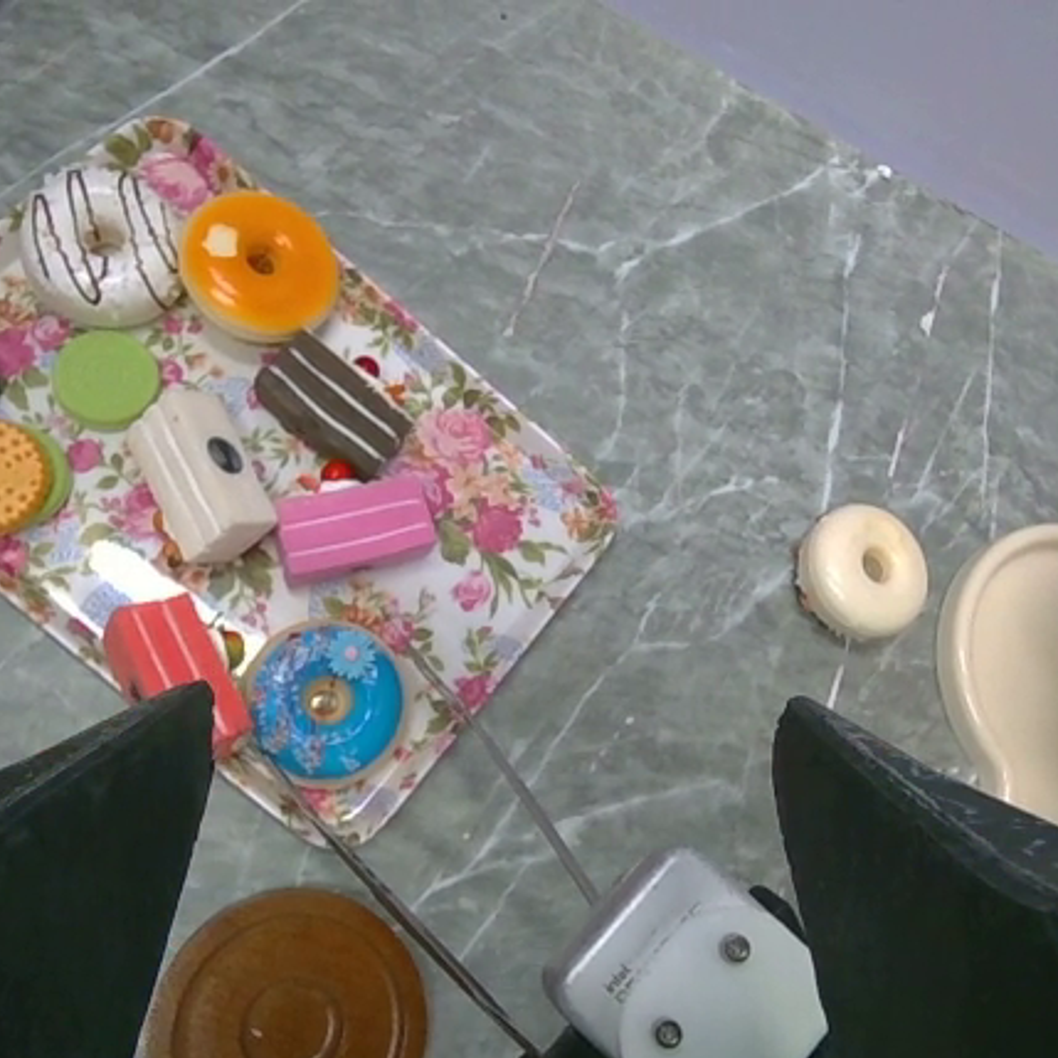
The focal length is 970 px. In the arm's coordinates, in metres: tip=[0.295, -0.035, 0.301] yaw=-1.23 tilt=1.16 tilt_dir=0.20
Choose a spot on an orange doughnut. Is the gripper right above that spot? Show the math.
Orange doughnut: pixel (262, 270)
Going straight down, the gripper lands at: (313, 801)
Error right in the image ≈ -0.042 m
Error up in the image ≈ 0.235 m
Image right, in the arm's axes = (cos(yaw), sin(yaw)) = (cos(-1.23), sin(-1.23)) = (0.334, -0.942)
Image up, in the arm's axes = (-sin(yaw), cos(yaw)) = (0.942, 0.334)
Move = error right * image right + error up * image up = -0.042 * (0.334, -0.942) + 0.235 * (0.942, 0.334) = (0.207, 0.118) m
Target = tip + move = (0.295, -0.035) + (0.207, 0.118) = (0.502, 0.083) m
Length of the move = sqrt(0.207^2 + 0.118^2) = 0.238 m
Lined up (within 0.02 m)? 0.238 >= 0.02, so no
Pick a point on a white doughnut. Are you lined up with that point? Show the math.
White doughnut: pixel (97, 240)
Going straight down, the gripper lands at: (313, 801)
Error right in the image ≈ -0.111 m
Error up in the image ≈ 0.231 m
Image right, in the arm's axes = (cos(yaw), sin(yaw)) = (cos(-1.23), sin(-1.23)) = (0.334, -0.942)
Image up, in the arm's axes = (-sin(yaw), cos(yaw)) = (0.942, 0.334)
Move = error right * image right + error up * image up = -0.111 * (0.334, -0.942) + 0.231 * (0.942, 0.334) = (0.181, 0.182) m
Target = tip + move = (0.295, -0.035) + (0.181, 0.182) = (0.476, 0.147) m
Length of the move = sqrt(0.181^2 + 0.182^2) = 0.257 m
Lined up (within 0.02 m)? 0.257 >= 0.02, so no
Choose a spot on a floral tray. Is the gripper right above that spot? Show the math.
Floral tray: pixel (524, 516)
Going straight down, the gripper lands at: (313, 801)
Error right in the image ≈ 0.090 m
Error up in the image ≈ 0.137 m
Image right, in the arm's axes = (cos(yaw), sin(yaw)) = (cos(-1.23), sin(-1.23)) = (0.334, -0.942)
Image up, in the arm's axes = (-sin(yaw), cos(yaw)) = (0.942, 0.334)
Move = error right * image right + error up * image up = 0.090 * (0.334, -0.942) + 0.137 * (0.942, 0.334) = (0.159, -0.039) m
Target = tip + move = (0.295, -0.035) + (0.159, -0.039) = (0.454, -0.074) m
Length of the move = sqrt(0.159^2 + (-0.039)^2) = 0.164 m
Lined up (within 0.02 m)? 0.164 >= 0.02, so no
